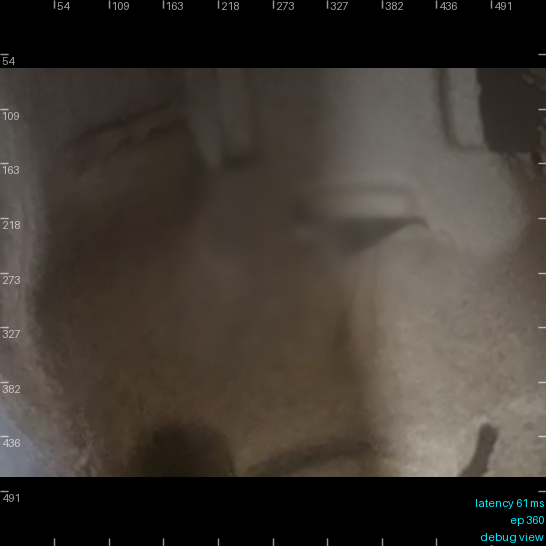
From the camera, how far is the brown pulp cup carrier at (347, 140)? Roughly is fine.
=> 4 inches.
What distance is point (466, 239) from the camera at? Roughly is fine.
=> 4 inches.
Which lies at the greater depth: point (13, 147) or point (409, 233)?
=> Point (409, 233).
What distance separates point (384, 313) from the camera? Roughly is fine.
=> 4 inches.
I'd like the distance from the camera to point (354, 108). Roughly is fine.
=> 4 inches.
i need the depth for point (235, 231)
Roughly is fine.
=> 4 inches.
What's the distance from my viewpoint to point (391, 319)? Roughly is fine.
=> 4 inches.
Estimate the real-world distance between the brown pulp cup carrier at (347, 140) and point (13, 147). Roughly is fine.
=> 2 inches.
